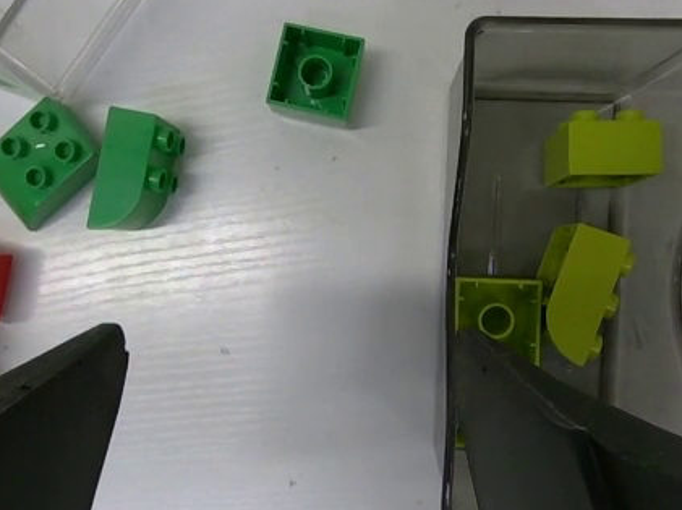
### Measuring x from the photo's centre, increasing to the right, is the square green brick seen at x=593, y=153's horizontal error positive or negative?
positive

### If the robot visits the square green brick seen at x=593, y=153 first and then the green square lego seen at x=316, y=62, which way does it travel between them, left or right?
left

